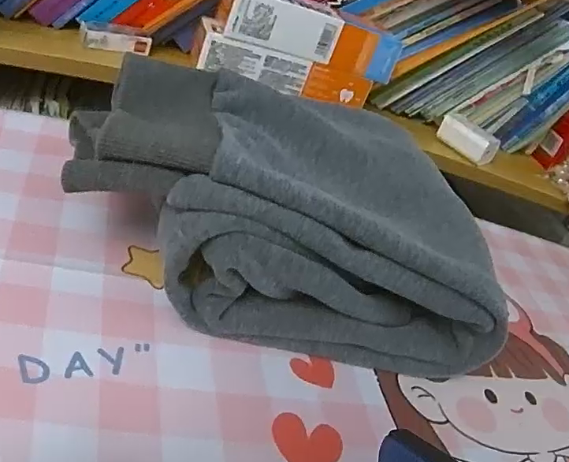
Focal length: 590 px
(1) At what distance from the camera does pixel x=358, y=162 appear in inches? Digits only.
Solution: 13.6
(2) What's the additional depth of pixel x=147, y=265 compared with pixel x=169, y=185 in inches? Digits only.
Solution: 2.2
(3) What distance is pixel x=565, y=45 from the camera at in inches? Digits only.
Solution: 21.9
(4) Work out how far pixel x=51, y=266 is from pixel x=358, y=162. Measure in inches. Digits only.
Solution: 7.1
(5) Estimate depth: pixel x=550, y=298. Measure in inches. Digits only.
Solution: 18.5
